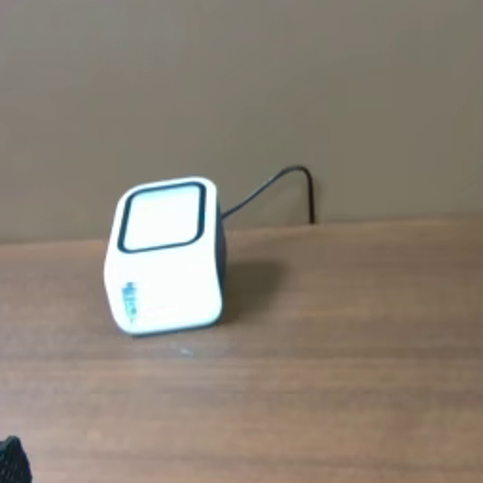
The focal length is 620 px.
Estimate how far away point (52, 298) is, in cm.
58.1
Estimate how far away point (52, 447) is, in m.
0.388
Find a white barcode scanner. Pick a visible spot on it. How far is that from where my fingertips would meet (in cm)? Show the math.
Where the fingertips would meet: pixel (321, 474), depth ≈ 9.5 cm
White barcode scanner: pixel (163, 269), depth ≈ 47.5 cm
Ahead = object depth - fingertip depth = 47.5 - 9.5 = 38.0 cm
Right of the fingertips ≈ -12.3 cm
Down from the fingertips ≈ -1.9 cm
Straight-line distance = √(ahead² + right² + down²) = √(38.0² + (-12.3)² + (-1.9)²) = 40.0 cm
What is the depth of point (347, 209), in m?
0.639
